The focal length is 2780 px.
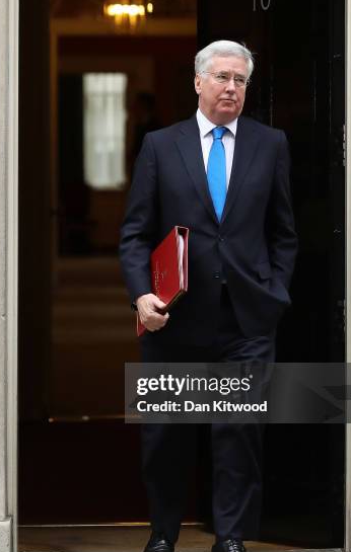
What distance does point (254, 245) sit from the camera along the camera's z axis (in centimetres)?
1053

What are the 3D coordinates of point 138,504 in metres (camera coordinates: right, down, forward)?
(-0.19, 1.18, 14.26)

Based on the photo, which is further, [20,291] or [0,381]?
[20,291]

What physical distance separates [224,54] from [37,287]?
31.2ft

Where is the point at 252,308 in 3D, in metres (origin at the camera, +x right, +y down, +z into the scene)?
(0.29, 0.12, 10.47)

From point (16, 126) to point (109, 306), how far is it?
86.5ft

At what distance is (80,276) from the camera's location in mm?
46036

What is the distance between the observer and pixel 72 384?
77.0 ft

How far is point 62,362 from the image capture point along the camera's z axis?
88.2 ft

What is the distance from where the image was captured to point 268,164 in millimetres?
10595

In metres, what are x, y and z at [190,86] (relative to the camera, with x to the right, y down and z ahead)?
(0.08, -0.97, 14.28)

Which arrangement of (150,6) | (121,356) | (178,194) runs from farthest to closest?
(150,6) > (121,356) > (178,194)

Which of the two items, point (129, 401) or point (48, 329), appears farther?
point (48, 329)

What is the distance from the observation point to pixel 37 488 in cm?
1493

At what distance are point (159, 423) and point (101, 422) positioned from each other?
28.0 feet

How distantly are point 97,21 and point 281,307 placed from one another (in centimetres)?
3441

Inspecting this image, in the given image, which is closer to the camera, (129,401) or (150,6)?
(129,401)

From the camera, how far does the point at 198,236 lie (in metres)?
10.5

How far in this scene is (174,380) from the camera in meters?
10.8

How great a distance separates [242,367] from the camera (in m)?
10.5

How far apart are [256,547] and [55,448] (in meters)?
5.44

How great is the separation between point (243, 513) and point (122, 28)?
3270 cm

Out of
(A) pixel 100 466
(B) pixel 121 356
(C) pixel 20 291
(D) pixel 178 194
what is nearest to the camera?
(D) pixel 178 194
